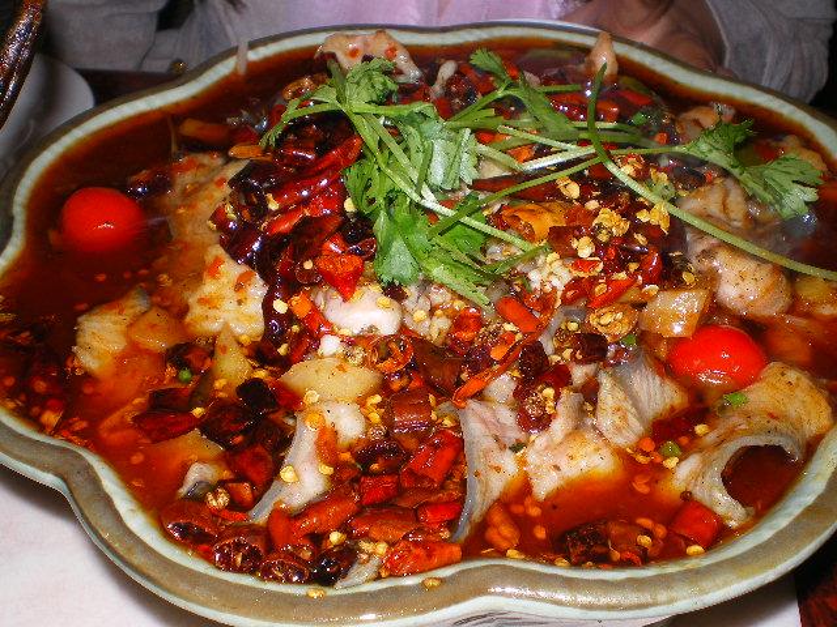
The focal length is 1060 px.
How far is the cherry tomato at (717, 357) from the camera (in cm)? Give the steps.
Opposite edges: (670, 349), (766, 364)
True size ≈ 2.9 cm
Size in the image = √((766 - 670)² + (364 - 349)²) = 97 px
Distance from the camera = focal length × true size / size in the image = 1060 × 2.9 / 97 = 31.7 cm
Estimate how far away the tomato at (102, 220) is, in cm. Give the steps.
Opposite edges: (60, 219), (145, 219)
True size ≈ 3.0 cm
Size in the image = 145 - 60 = 85 px
Distance from the camera = focal length × true size / size in the image = 1060 × 3.0 / 85 = 37.4 cm
